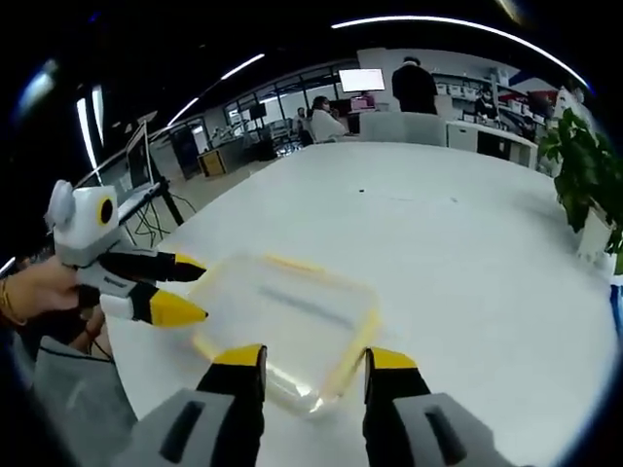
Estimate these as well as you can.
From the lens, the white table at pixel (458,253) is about 0.241 metres away.
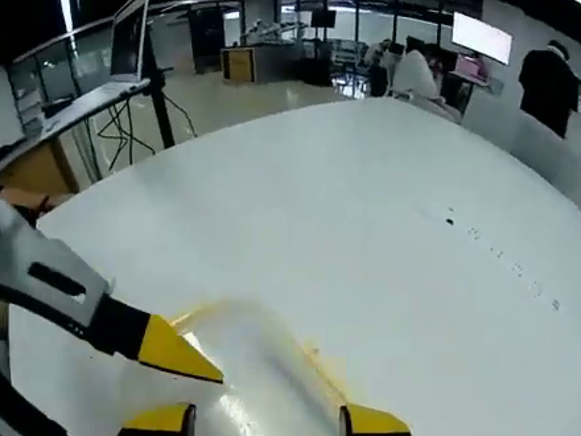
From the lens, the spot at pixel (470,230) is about 0.338 metres away.
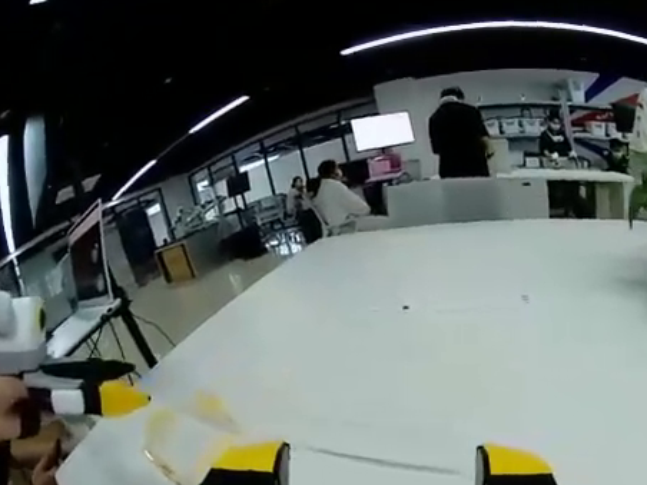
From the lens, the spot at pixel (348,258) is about 0.833 metres away.
